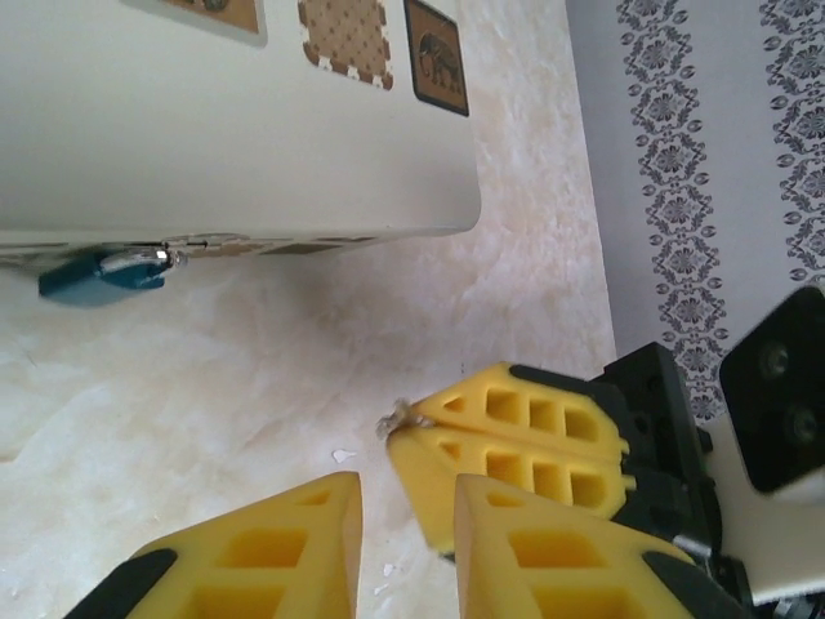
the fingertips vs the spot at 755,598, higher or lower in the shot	higher
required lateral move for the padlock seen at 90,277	left
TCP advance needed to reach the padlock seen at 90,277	61 mm
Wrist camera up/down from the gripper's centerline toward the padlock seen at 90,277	up
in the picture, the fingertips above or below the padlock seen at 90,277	below
